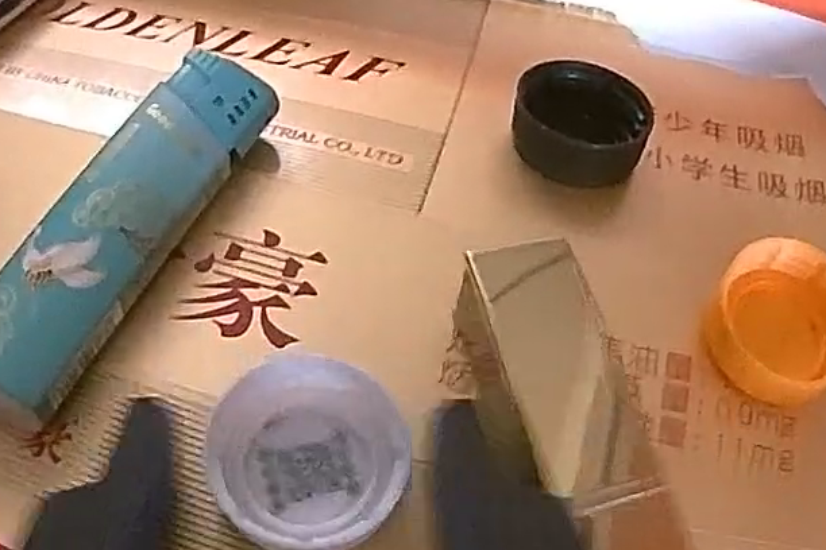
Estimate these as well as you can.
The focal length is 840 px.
- Ignore everything else; how wide is the white bottle cap at (307, 441)? Answer in mm. Return JSON.
- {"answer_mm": 30}
- Guess how far the white bottle cap at (307, 441) is from the lens. Answer in mm. Return JSON.
- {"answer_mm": 121}
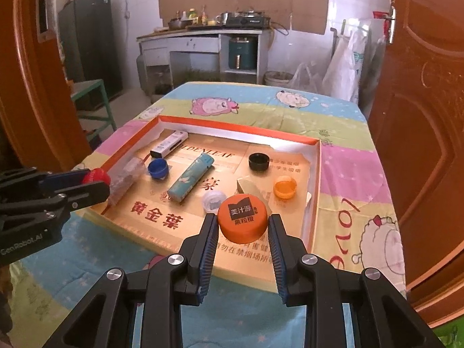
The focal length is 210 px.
- Ignore everything else; how wide is the orange bottle cap at (285, 186)? Answer in mm. Return JSON.
- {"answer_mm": 29}
- Guess how far the orange bottle cap at (285, 186) is from the lens. Answer in mm. Return JSON.
- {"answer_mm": 258}
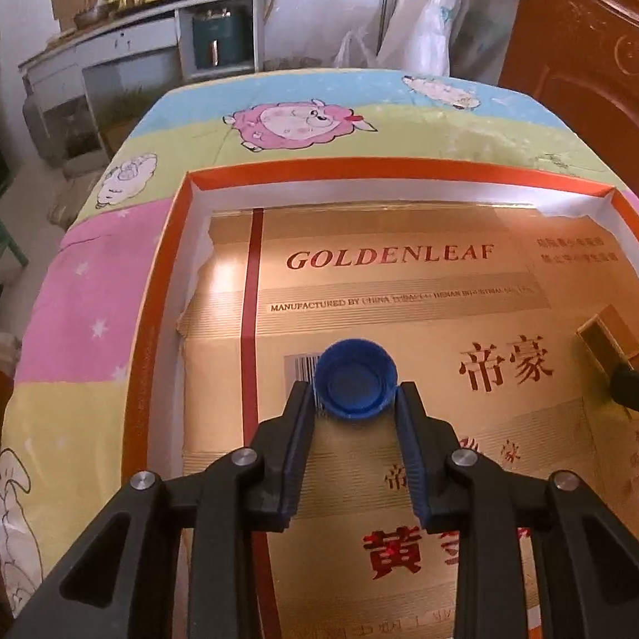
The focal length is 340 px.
- Ignore everything else; how wide is the blue bottle cap? Answer in mm. Return JSON.
- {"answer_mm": 29}
- Guess how far the blue bottle cap is from the lens. Answer in mm. Return JSON.
- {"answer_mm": 121}
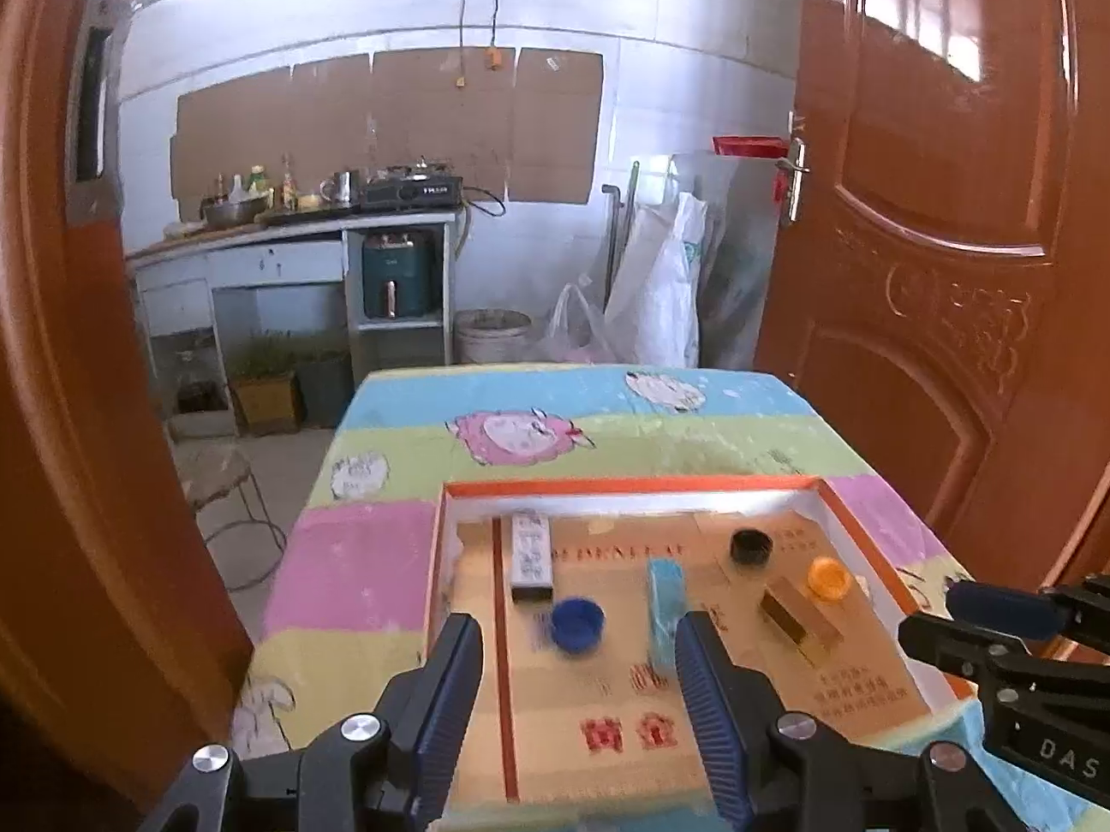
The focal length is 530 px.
- Ignore everything else; how wide is the blue cap? Answer in mm. Return JSON.
- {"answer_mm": 29}
- Guess how far the blue cap is from the lens. Answer in mm. Return JSON.
- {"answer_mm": 288}
